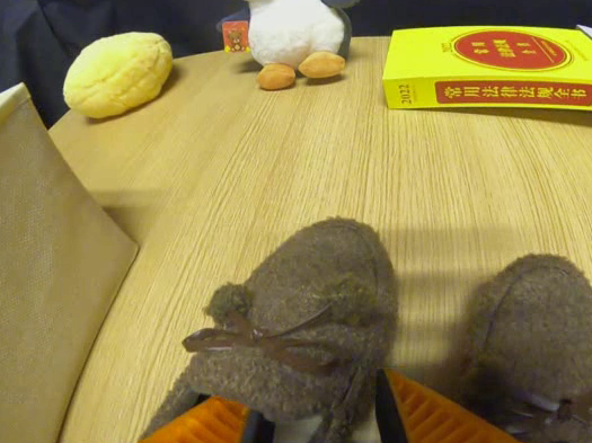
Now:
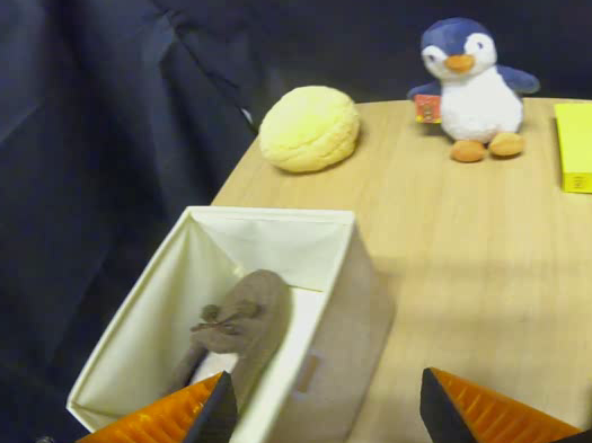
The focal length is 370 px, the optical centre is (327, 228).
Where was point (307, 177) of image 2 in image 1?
[109, 122]
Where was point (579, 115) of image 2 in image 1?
[417, 34]
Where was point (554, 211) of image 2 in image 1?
[371, 129]
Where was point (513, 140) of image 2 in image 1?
[328, 59]
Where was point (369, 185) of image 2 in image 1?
[162, 121]
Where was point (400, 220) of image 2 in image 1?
[179, 151]
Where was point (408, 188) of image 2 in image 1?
[200, 120]
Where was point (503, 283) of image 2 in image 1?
[283, 210]
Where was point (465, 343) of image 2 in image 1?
[219, 289]
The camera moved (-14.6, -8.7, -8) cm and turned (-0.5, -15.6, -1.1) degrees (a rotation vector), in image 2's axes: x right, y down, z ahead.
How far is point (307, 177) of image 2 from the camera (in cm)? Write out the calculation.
Match in image 1: (109, 122)
Lens distortion: too large to triangulate
Depth by eye ~ 59.0 cm
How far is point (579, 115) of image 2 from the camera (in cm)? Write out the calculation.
Match in image 1: (417, 34)
Lens distortion: too large to triangulate
Depth by eye ~ 42.5 cm
